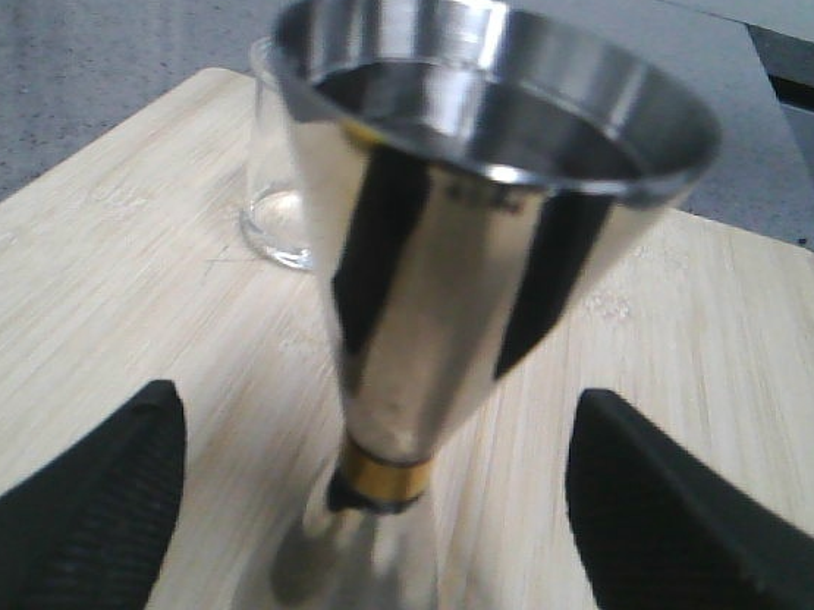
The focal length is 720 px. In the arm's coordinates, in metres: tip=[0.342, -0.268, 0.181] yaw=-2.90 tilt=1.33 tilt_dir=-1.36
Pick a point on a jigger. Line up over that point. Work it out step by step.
Jigger: at (464, 236)
Spot straight below the gripper: (359, 519)
Gap right in the image ≈ -0.001 m
Gap up in the image ≈ -0.020 m (measured parallel to the ground, though from here the point appears above the landing spot)
Image right, in the arm's axes = (cos(yaw), sin(yaw)) = (cos(-2.90), sin(-2.90)) = (-0.971, -0.239)
Image up, in the arm's axes = (-sin(yaw), cos(yaw)) = (0.239, -0.971)
Move = gap right × image right + gap up × image up = -0.001 × (-0.971, -0.239) + (-0.020) × (0.239, -0.971) = (-0.004, 0.020) m
New position = tip + move = (0.342, -0.268) + (-0.004, 0.020) = (0.338, -0.248) m
Distance to move = √((-0.004)² + 0.020²) = 0.02040 m
Lined up before moving (within 0.02 m)? 0.02040 ≥ 0.02, so no
